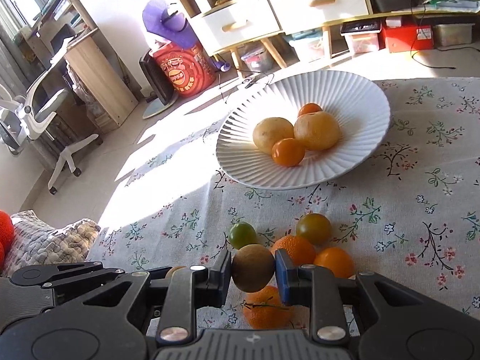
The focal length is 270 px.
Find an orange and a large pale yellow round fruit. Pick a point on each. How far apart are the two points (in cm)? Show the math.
Orange: at (301, 250), depth ≈ 20.3 cm
Large pale yellow round fruit: at (271, 131), depth ≈ 28.7 cm
Offset in the image plane ≈ 11.5 cm
Depth offset = 28.7 - 20.3 = 8.4 cm
Distance = sqrt(offset in the image plane^2 + depth offset^2) = sqrt(11.5^2 + 8.4^2) = 14.2 cm
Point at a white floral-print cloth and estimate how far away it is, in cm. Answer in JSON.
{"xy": [440, 213], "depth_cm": 19.0}
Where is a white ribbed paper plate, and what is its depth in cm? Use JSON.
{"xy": [359, 105], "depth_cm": 28.2}
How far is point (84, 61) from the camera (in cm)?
135.1
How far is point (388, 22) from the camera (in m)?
0.83
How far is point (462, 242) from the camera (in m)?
0.17
